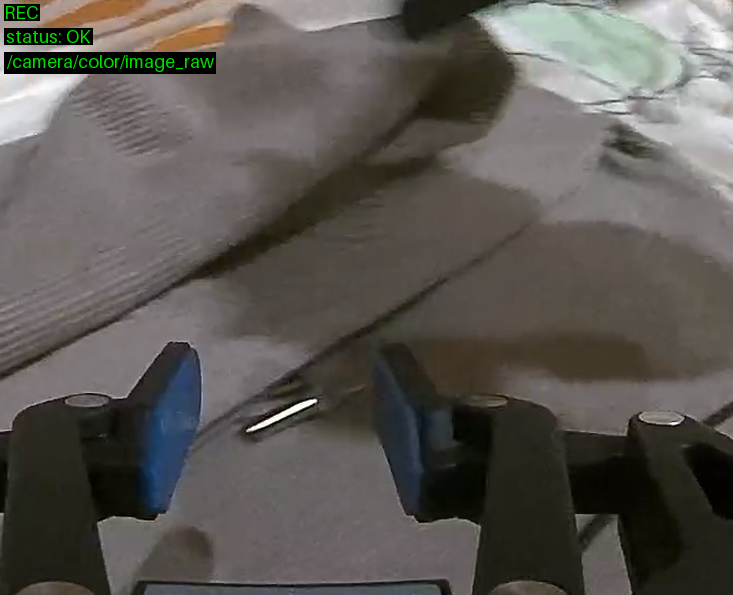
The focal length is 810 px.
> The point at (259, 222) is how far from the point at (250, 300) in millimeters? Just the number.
25
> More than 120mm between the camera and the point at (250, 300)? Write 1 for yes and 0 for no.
1
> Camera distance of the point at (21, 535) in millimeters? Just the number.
72
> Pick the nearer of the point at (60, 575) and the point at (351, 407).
point at (60, 575)
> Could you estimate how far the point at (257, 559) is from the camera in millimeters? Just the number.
185
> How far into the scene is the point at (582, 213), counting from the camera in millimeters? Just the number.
306
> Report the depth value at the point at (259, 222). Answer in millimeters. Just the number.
250
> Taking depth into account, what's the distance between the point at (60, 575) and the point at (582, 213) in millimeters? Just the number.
269
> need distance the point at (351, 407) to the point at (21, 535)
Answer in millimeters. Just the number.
155
